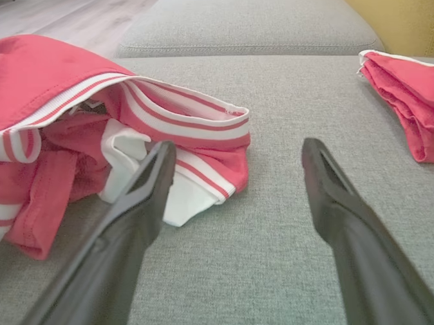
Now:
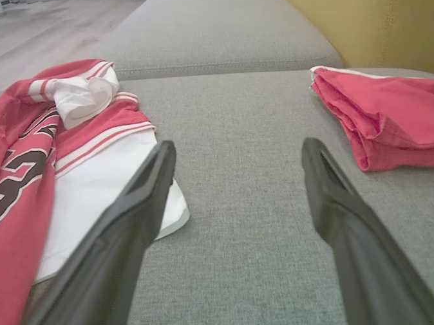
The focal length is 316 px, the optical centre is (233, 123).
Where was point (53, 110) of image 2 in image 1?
moved
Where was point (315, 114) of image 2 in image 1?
[364, 100]
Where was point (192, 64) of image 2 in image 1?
[228, 45]
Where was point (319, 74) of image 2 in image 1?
[370, 58]
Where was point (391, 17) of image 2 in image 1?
out of view
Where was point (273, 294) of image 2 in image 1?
[323, 281]
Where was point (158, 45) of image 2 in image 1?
[195, 24]
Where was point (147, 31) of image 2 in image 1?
[184, 9]
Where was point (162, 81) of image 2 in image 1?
[201, 59]
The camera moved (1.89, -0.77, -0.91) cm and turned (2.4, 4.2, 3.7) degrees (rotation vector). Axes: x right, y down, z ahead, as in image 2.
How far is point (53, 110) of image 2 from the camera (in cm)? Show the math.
In image 1: it moved, so can't triangulate
Depth by eye ≈ 31.6 cm
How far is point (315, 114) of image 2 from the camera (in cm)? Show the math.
In image 1: (364, 100)
Lens distortion: small
Corrected for the turn = (364, 100) rotated by (-2.4, -4.2, -3.7) degrees = (336, 106)
Shift in x = 336 - 315 = 21 px
Pixels from centre = 336 - 233 = 103 px
Depth = (focal length · move right - pixels from centre · move ahead) / shift = (316 · 1.89 - 103 · (-0.91)) / 21 = (597.24 - (-93.73)) / 21 = 690.97 / 21 = 32.9 cm
